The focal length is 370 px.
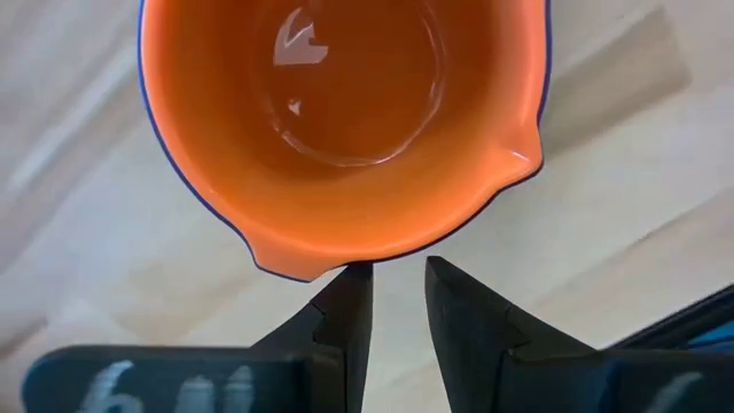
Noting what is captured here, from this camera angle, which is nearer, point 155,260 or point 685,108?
point 685,108

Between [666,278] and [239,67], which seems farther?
[666,278]

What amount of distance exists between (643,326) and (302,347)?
0.20 m

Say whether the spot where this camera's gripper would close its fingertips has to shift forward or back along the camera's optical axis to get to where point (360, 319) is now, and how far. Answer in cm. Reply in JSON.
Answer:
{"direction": "back", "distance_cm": 3.9}

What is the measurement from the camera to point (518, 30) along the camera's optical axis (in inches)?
3.00

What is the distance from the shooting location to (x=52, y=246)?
6.08 inches

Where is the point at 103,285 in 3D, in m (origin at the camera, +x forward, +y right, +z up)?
(0.164, -0.118, -0.034)

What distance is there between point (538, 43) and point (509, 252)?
0.10 meters

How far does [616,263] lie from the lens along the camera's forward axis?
0.17m

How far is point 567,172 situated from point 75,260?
0.684ft

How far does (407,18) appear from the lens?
0.12 meters

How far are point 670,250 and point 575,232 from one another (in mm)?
47

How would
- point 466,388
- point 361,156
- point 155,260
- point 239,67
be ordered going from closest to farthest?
point 466,388 → point 239,67 → point 361,156 → point 155,260

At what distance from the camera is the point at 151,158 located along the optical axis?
140 mm

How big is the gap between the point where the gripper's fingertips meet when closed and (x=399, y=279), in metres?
0.06

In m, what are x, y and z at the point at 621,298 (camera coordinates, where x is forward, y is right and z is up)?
(0.174, 0.119, -0.042)

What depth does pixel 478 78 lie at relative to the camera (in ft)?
0.32

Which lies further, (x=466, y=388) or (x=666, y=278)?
(x=666, y=278)

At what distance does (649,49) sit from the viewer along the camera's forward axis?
127mm

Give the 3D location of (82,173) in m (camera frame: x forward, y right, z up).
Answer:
(0.141, -0.111, 0.014)

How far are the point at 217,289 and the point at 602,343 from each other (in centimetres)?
18.9

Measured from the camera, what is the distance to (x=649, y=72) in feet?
0.43

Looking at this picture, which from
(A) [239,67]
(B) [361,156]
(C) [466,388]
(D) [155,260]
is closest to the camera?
(C) [466,388]

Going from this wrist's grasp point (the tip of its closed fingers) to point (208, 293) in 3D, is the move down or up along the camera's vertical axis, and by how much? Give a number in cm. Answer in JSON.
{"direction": "down", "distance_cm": 1.9}

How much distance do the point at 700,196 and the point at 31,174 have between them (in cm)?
26.7

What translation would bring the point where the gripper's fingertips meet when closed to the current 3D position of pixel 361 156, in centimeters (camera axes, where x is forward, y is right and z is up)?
(2.6, -1.3, 3.8)

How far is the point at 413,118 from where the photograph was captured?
0.430 ft
